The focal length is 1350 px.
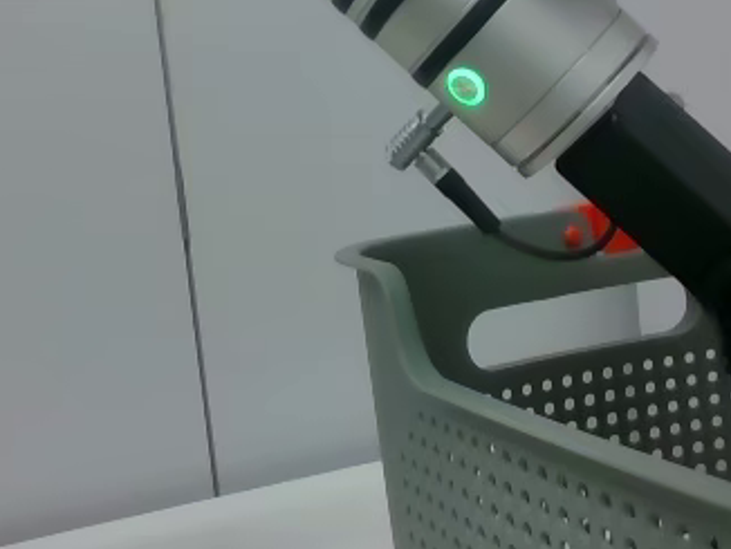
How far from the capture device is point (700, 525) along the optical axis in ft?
1.139

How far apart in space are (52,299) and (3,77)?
144 millimetres

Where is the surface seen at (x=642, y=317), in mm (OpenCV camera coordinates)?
(199, 30, 1011)

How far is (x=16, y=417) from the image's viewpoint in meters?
0.857

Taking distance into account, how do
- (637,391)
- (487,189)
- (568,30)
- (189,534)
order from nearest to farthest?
(568,30) < (637,391) < (189,534) < (487,189)

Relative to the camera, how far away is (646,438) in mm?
630

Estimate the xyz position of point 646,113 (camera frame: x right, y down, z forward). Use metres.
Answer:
(0.098, -0.057, 0.488)

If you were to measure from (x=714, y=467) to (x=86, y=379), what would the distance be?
0.409 m

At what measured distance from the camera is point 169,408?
2.942ft

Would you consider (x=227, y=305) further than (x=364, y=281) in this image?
Yes

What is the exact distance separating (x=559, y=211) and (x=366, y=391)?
374 millimetres

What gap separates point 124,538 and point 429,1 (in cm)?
46.8

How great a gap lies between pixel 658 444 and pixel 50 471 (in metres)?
0.414

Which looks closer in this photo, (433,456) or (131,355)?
(433,456)

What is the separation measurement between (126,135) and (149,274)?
92mm

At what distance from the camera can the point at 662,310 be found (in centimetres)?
99.1

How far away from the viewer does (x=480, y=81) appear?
0.482 metres

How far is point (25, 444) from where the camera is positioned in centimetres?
86.2

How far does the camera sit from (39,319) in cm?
85.3

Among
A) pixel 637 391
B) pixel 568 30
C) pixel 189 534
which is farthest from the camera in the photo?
pixel 189 534

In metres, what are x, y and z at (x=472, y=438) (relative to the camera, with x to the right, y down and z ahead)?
(0.035, 0.054, 0.452)

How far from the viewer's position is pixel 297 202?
90.8 centimetres
